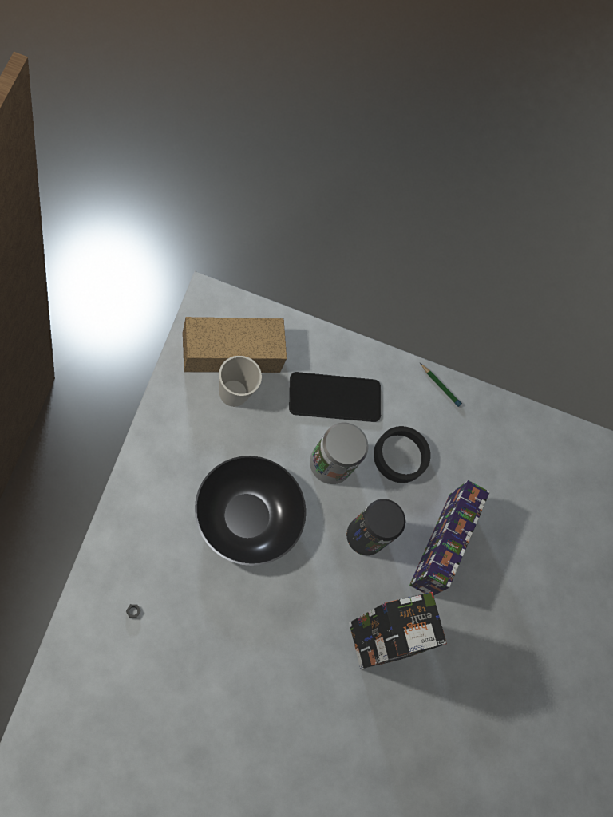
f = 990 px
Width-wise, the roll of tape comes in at 0.09 meters.
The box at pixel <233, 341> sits 1.63 meters from the camera.
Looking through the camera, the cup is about 1.67 meters away.
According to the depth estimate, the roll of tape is 1.69 meters from the camera.
